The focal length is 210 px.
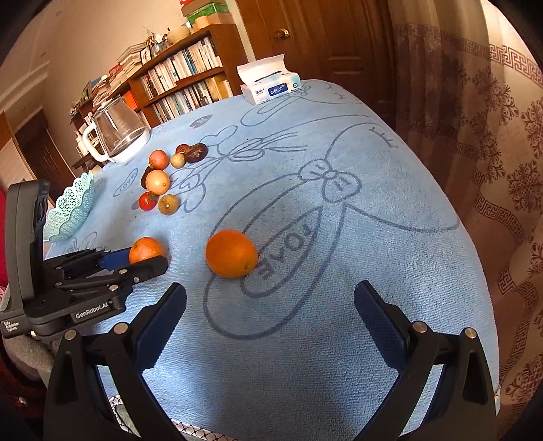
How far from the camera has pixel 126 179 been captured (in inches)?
14.74

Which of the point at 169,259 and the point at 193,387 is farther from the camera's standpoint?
the point at 169,259

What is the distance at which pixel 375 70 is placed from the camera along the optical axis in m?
0.775

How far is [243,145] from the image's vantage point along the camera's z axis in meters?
0.303

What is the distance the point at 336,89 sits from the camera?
1.316 ft

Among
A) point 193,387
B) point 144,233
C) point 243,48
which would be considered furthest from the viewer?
point 243,48

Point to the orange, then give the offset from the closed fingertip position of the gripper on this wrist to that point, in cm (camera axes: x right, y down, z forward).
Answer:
[231, 253], offset (-2.8, -1.5, 1.4)

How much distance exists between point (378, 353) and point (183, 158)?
1.160 ft

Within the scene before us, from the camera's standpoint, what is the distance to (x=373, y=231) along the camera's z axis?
0.151 metres

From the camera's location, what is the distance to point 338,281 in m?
0.135

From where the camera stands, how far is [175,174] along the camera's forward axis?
1.015ft

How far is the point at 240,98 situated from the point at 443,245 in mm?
568

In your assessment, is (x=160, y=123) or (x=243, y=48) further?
(x=160, y=123)

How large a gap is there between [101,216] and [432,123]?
100.7 centimetres

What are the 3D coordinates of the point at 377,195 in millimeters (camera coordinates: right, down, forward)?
(100, -26, 175)

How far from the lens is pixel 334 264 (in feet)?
0.474

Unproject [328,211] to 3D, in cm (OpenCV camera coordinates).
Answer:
(5.1, -1.0, 17.9)

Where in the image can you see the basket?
(70, 212)

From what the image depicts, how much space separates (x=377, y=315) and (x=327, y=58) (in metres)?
1.222
